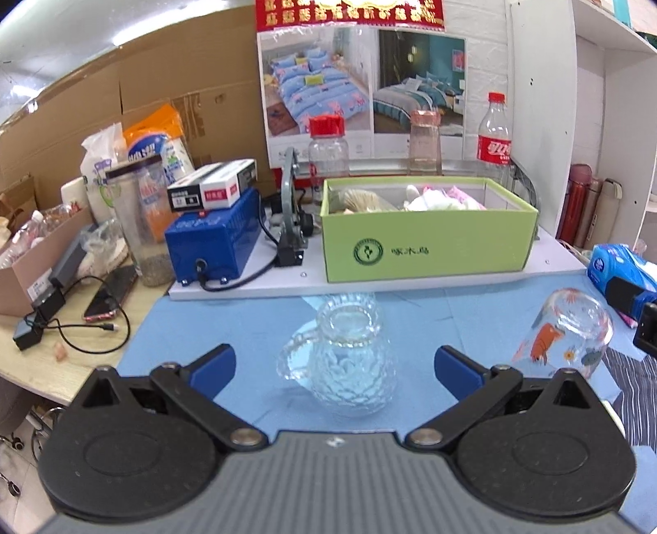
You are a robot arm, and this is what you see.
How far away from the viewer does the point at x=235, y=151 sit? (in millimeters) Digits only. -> 560
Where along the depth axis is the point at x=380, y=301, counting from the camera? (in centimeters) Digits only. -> 36.7
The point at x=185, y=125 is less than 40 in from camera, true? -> Yes
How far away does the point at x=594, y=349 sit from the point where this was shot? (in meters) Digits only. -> 0.163
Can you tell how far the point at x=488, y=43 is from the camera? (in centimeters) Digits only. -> 44.9
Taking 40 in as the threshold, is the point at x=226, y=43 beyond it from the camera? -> No
